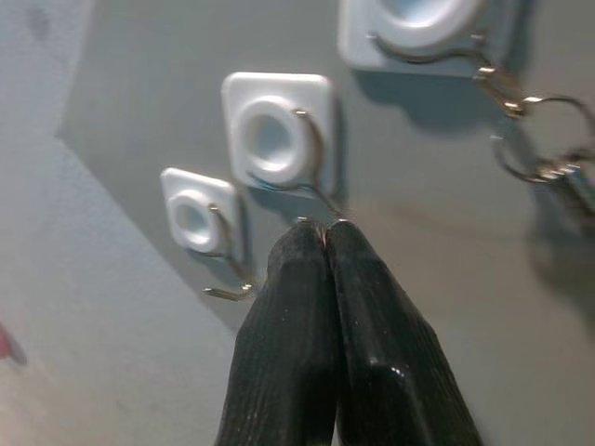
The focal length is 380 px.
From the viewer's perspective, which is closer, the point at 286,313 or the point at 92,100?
the point at 286,313

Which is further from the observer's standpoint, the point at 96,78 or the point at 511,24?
the point at 96,78

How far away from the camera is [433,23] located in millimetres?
89

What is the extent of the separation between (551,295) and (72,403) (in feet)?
1.780

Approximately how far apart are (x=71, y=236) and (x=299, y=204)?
0.212 metres

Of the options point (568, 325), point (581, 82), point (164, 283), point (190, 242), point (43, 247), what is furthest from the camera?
point (43, 247)

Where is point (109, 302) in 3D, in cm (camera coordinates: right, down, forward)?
(-14.1, 6.4, 28.1)

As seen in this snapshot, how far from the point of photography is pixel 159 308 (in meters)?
0.242

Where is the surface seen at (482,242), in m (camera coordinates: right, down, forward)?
(0.055, 0.007, 0.111)

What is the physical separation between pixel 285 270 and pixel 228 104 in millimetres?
84

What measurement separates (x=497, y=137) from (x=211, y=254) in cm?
13.1

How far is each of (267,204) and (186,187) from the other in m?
0.044

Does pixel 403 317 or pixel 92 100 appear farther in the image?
pixel 92 100

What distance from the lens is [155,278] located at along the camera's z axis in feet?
0.744

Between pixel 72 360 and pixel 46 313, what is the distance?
59 mm

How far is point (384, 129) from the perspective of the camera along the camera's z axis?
0.373ft

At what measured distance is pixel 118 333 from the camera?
0.974 ft

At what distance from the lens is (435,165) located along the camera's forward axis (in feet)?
0.358

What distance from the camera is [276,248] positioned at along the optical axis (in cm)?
8.9

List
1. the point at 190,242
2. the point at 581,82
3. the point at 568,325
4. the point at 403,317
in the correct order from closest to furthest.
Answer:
the point at 403,317 → the point at 581,82 → the point at 568,325 → the point at 190,242

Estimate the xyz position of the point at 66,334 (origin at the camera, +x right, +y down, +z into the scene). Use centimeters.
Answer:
(-22.5, 11.4, 36.7)

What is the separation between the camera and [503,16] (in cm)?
8.5

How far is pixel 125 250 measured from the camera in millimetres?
234
